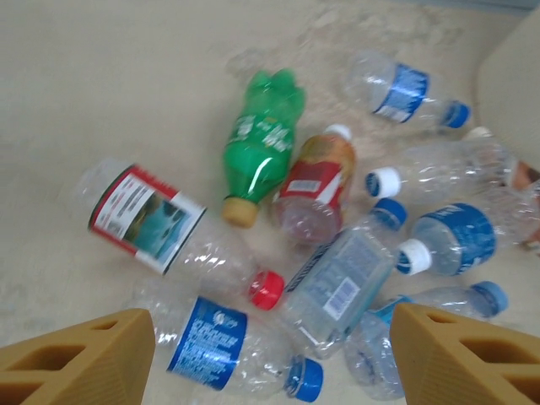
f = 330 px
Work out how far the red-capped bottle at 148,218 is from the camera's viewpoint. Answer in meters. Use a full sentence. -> The distance from the camera to the red-capped bottle at 148,218 is 0.233 meters.
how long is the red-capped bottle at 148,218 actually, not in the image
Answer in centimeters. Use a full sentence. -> The span of the red-capped bottle at 148,218 along its longest direction is 17.4 centimeters.
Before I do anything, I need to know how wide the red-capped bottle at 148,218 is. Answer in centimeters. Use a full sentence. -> The width across the red-capped bottle at 148,218 works out to 5.9 centimeters.
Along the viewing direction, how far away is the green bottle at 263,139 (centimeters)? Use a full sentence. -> The depth of the green bottle at 263,139 is 28.4 centimeters.
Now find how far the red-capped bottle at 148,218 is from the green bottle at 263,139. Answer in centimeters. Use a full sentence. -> The segment joining the green bottle at 263,139 and the red-capped bottle at 148,218 has a length of 11.6 centimeters.
